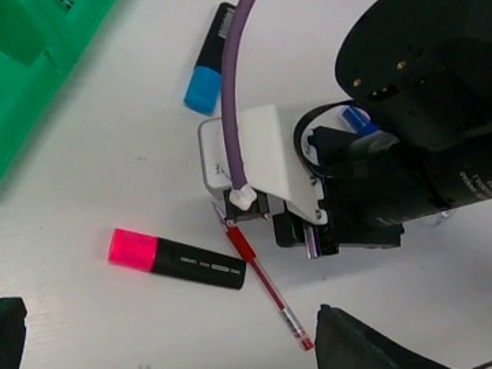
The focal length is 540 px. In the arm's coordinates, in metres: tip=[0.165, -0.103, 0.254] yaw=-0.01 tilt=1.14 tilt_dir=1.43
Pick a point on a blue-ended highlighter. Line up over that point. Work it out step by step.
Blue-ended highlighter: pixel (205, 88)
Going straight down, the gripper lands at: (88, 357)
Error right in the image ≈ 0.081 m
Error up in the image ≈ 0.214 m
Image right, in the arm's axes = (cos(yaw), sin(yaw)) = (cos(-0.01), sin(-0.01)) = (1.000, -0.010)
Image up, in the arm's axes = (-sin(yaw), cos(yaw)) = (0.010, 1.000)
Move = error right × image right + error up × image up = 0.081 × (1.000, -0.010) + 0.214 × (0.010, 1.000) = (0.083, 0.213) m
Goal = tip + move = (0.165, -0.103) + (0.083, 0.213) = (0.248, 0.110) m
Distance to move = √(0.083² + 0.213²) = 0.229 m
Lined up to begin with (within 0.02 m)? 0.229 ≥ 0.02, so no
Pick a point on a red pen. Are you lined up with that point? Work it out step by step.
Red pen: pixel (250, 258)
Going straight down, the gripper lands at: (88, 357)
Error right in the image ≈ 0.122 m
Error up in the image ≈ 0.078 m
Image right, in the arm's axes = (cos(yaw), sin(yaw)) = (cos(-0.01), sin(-0.01)) = (1.000, -0.010)
Image up, in the arm's axes = (-sin(yaw), cos(yaw)) = (0.010, 1.000)
Move = error right × image right + error up × image up = 0.122 × (1.000, -0.010) + 0.078 × (0.010, 1.000) = (0.123, 0.077) m
Goal = tip + move = (0.165, -0.103) + (0.123, 0.077) = (0.288, -0.026) m
Distance to move = √(0.123² + 0.077²) = 0.145 m
Lined up (within 0.02 m)? 0.145 ≥ 0.02, so no
